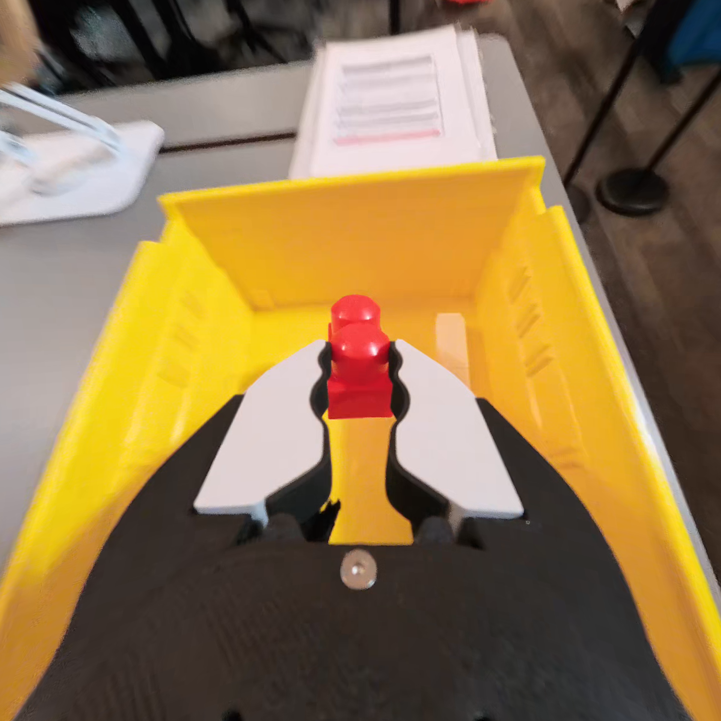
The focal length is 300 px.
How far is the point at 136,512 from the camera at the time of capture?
2.44 inches

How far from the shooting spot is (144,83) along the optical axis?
1.931 meters

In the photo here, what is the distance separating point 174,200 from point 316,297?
4.32 inches

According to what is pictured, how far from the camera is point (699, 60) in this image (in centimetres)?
141.3

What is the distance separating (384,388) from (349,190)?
0.373ft

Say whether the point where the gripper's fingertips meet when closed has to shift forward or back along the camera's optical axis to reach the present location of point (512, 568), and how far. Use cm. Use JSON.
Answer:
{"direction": "back", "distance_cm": 9.4}

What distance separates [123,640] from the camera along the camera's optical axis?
0.042 m

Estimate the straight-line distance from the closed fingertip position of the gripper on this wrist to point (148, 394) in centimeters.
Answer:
11.1

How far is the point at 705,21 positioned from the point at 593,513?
2.382m

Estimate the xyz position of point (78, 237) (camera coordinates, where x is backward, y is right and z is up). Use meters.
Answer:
(-0.329, -0.307, 0.133)

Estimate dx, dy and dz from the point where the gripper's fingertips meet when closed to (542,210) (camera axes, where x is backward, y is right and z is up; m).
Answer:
(-0.007, 0.092, 0.069)

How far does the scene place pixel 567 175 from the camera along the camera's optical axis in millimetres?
1047

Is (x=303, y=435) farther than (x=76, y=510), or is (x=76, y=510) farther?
(x=76, y=510)

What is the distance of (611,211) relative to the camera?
1.148 m

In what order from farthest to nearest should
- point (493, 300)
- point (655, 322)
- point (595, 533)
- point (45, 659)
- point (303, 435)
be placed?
point (655, 322) > point (493, 300) > point (45, 659) > point (303, 435) > point (595, 533)

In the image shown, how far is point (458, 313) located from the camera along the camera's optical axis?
0.237 metres

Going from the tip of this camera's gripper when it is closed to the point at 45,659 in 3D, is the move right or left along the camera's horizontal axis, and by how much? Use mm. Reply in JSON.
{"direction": "left", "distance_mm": 111}

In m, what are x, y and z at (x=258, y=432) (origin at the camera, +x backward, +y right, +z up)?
(-0.081, -0.027, -0.019)

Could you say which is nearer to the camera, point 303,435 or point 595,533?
point 595,533

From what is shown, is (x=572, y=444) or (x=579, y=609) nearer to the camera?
(x=579, y=609)

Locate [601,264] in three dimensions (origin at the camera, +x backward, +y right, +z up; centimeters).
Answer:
(-106.3, 84.8, 33.9)

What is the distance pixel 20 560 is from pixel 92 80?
2677 millimetres

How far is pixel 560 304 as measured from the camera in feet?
0.441

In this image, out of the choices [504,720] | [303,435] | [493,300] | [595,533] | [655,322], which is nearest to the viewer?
[504,720]

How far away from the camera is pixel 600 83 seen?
1.449m

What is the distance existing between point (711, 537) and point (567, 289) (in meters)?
1.069
